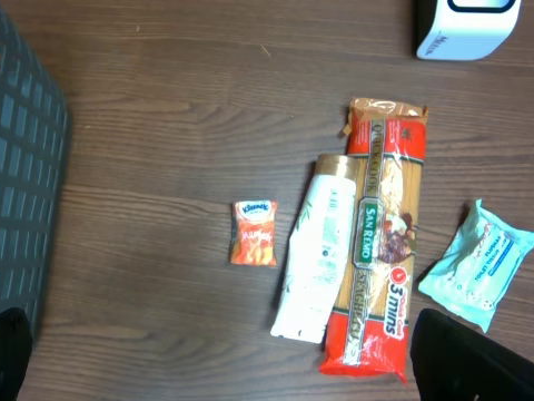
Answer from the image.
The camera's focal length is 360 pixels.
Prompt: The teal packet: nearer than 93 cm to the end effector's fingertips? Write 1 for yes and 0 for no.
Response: 1

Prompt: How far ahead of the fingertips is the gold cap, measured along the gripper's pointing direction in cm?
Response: ~30.7 cm.

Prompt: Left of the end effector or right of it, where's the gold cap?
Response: Right.

